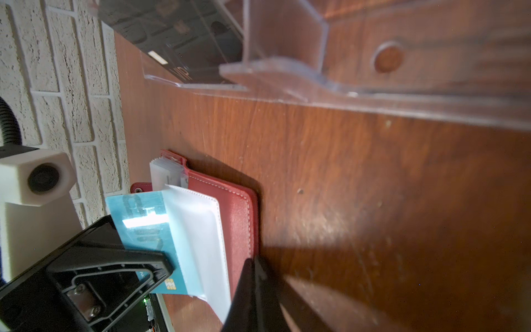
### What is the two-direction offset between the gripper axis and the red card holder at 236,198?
Go 8 mm to the left and 31 mm up.

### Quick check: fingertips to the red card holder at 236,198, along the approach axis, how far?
That'd be 14 mm.

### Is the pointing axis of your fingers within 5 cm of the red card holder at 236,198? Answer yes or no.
Yes.

